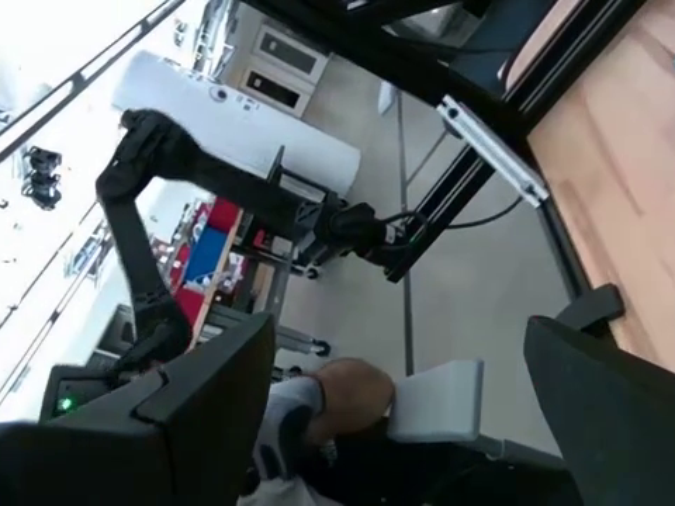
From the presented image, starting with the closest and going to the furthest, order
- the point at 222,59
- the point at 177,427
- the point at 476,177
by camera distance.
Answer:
the point at 177,427 → the point at 476,177 → the point at 222,59

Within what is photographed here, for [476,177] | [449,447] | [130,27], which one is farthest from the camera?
[130,27]

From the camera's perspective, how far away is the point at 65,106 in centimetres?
312.2

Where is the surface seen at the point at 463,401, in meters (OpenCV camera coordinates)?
(0.154, 0.181, 0.549)

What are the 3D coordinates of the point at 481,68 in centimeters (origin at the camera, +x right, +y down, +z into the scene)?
(17.7, -22.7, 55.1)

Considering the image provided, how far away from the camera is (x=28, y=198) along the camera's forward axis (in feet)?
14.170

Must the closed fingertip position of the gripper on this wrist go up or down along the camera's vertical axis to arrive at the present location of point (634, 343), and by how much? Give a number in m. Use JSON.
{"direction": "down", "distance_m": 0.042}

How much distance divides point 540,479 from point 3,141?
3.151 meters

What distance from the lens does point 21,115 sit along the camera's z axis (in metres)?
2.829

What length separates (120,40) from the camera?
11.931 feet

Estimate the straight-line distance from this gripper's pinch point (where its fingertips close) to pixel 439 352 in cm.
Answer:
210.4

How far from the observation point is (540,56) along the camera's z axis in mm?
497

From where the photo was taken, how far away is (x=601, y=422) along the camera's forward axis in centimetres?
7.6

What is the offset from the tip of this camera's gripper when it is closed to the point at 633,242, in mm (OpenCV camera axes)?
(203, -27, 216)

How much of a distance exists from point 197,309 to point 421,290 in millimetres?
1568

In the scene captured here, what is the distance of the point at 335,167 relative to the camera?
13.916 ft

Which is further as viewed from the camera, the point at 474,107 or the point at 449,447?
the point at 449,447

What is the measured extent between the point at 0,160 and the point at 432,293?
100.13 inches

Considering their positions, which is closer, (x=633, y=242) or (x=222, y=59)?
(x=633, y=242)

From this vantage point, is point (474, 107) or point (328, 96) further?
point (328, 96)

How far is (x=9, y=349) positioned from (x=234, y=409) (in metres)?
4.997

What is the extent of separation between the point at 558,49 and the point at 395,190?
2798 mm

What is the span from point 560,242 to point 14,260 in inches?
193.98

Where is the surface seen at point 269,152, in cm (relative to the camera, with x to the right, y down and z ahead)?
(-59.2, -88.3, 405.1)

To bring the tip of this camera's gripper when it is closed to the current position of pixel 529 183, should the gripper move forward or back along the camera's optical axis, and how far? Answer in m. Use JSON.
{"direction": "forward", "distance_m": 0.339}

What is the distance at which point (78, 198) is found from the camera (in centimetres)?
461.1

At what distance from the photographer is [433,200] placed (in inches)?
25.25
